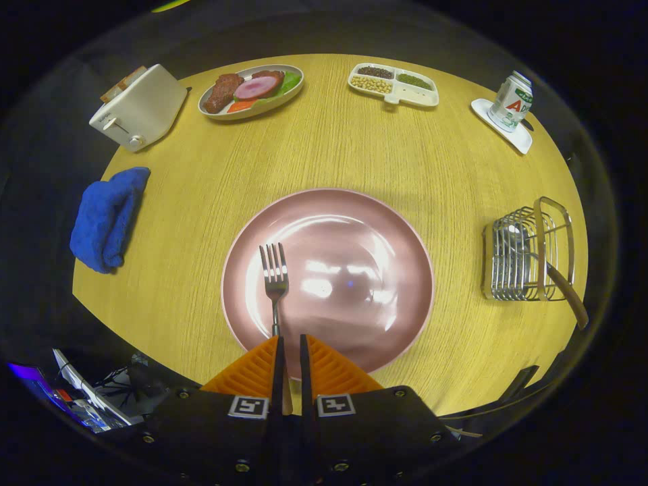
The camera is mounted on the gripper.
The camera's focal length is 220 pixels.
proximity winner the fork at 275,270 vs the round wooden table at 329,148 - the fork
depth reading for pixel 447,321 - 8 inches
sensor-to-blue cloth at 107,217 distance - 8 inches
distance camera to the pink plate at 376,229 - 8 inches
